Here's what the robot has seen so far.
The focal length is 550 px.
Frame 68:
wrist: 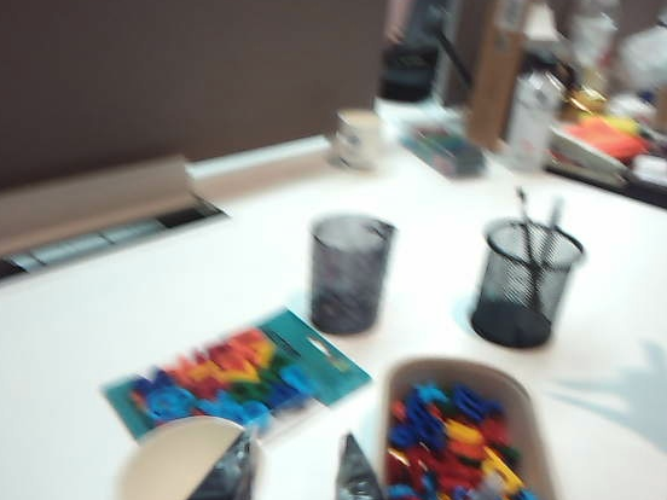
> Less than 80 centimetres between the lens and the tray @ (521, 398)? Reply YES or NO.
YES
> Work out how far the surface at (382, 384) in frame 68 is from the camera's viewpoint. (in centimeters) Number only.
39.9
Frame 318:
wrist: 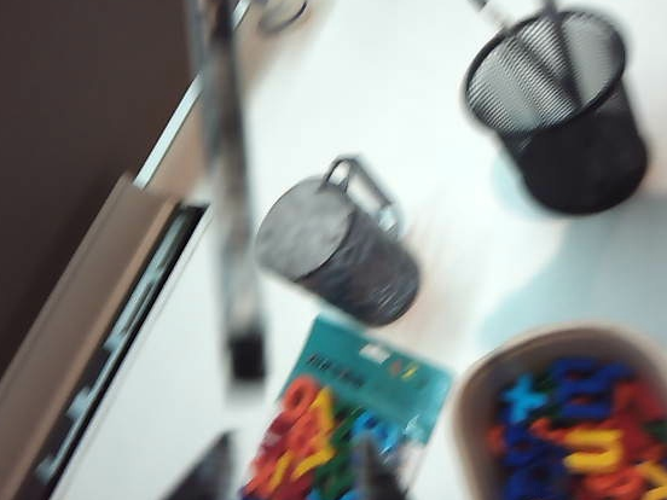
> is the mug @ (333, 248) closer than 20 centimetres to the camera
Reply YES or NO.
NO
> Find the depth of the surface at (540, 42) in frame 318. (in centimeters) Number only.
31.7
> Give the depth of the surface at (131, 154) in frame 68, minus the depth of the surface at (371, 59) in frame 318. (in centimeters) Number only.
18.3
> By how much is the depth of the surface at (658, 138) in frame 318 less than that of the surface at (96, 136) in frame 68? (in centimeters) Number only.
34.7
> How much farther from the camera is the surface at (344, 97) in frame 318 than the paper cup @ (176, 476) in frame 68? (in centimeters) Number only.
23.2
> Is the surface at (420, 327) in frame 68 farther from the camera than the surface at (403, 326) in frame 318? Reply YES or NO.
YES
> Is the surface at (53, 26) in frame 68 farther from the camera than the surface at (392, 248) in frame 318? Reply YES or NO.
YES
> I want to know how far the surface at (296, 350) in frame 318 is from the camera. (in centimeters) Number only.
44.0
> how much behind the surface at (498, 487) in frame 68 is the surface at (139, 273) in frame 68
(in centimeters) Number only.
25.4
